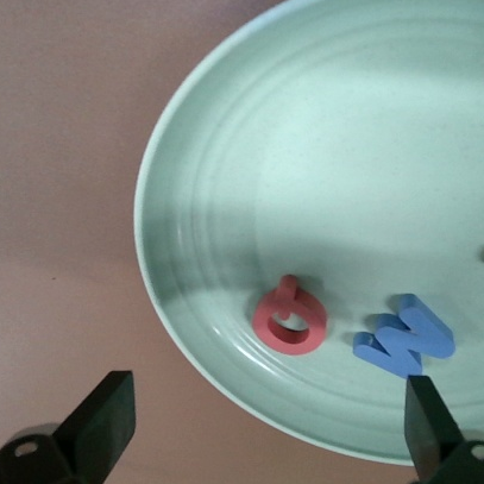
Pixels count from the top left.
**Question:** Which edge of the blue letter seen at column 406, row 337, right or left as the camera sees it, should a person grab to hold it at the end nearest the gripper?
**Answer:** left

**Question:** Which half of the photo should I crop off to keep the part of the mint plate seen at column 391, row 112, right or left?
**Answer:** left

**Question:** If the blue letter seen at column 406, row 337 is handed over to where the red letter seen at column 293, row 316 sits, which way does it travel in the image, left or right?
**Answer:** left

